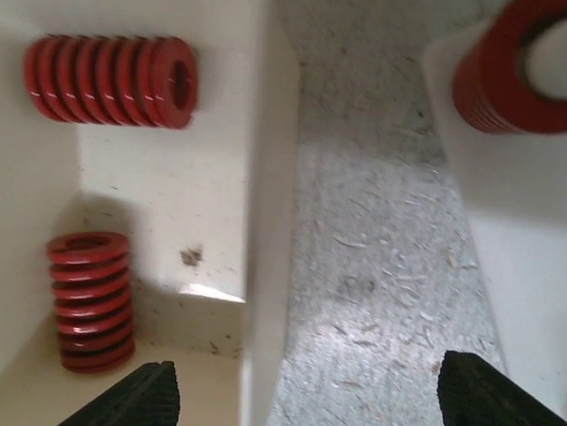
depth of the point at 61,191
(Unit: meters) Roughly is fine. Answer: approx. 0.18 meters
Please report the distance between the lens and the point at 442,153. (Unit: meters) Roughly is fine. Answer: approx. 0.15 meters
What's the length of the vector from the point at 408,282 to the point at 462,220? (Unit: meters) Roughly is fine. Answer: approx. 0.03 meters
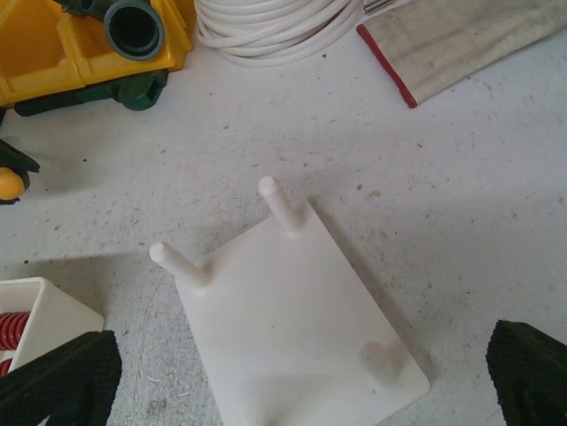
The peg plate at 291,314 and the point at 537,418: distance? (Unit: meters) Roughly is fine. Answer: approx. 0.19 meters
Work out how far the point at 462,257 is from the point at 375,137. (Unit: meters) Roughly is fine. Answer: approx. 0.12 meters
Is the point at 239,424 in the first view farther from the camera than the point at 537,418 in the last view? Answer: yes
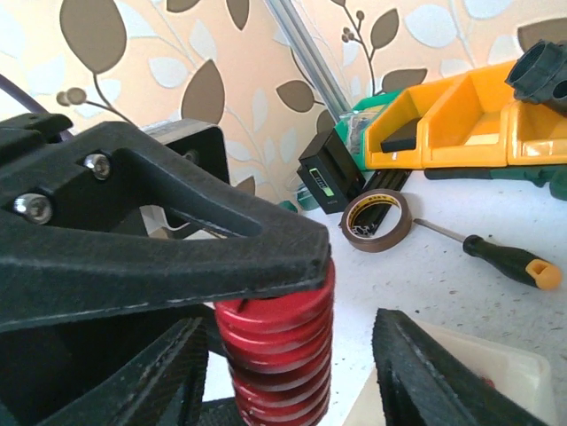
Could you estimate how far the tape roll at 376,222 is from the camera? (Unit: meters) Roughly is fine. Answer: approx. 0.51 meters
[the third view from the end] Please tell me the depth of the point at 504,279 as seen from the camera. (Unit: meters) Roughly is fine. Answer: approx. 0.14 meters
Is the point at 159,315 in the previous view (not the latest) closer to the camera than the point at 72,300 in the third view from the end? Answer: no
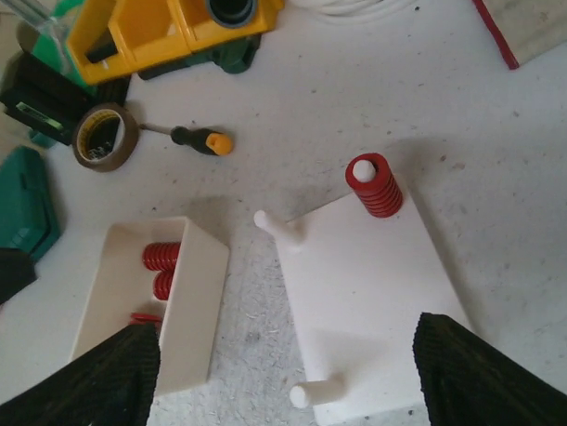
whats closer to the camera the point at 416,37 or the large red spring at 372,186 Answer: the large red spring at 372,186
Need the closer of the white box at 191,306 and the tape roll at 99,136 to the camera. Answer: the white box
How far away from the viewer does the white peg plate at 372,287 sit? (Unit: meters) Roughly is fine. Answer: approx. 0.27 meters
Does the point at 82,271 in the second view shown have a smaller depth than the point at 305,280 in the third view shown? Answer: no
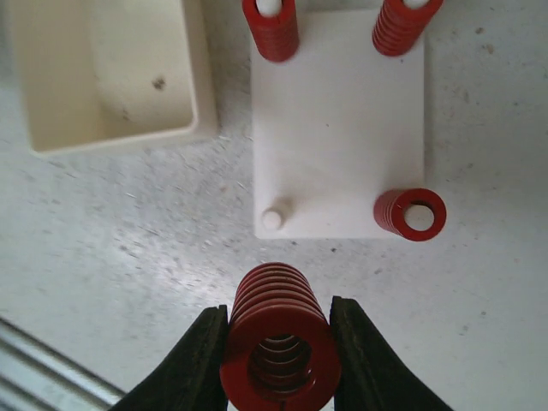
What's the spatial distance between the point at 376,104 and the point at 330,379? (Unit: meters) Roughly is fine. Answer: approx. 0.20 meters
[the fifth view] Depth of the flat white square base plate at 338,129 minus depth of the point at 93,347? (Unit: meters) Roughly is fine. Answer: approx. -0.04 meters
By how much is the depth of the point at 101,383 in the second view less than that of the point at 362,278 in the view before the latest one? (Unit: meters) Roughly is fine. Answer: 0.18 meters
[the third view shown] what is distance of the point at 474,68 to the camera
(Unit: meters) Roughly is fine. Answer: approx. 0.54 meters
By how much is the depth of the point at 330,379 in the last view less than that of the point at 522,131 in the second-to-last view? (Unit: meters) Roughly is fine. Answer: 0.18 meters
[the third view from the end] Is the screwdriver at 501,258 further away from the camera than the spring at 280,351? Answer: yes
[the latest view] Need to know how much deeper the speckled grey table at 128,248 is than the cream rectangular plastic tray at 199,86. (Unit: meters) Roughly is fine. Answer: approx. 0.07 meters
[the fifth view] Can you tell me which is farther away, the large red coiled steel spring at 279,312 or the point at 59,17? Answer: the point at 59,17
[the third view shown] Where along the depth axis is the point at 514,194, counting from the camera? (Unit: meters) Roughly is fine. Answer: approx. 0.41 meters
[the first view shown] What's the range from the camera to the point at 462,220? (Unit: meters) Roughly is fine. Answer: approx. 0.16 meters
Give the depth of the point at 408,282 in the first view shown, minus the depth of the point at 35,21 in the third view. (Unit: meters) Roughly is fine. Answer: -0.34 meters
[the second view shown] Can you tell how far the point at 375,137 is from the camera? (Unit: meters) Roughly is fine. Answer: approx. 0.33 meters
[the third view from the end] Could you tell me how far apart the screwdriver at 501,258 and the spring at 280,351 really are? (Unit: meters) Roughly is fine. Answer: approx. 0.33 meters
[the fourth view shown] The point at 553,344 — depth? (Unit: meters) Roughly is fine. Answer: approx. 0.22 meters
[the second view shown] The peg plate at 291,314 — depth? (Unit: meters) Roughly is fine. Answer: approx. 0.26 meters
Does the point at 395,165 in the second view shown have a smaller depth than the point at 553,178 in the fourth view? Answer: no
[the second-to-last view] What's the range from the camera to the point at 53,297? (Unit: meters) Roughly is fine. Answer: approx. 0.48 meters
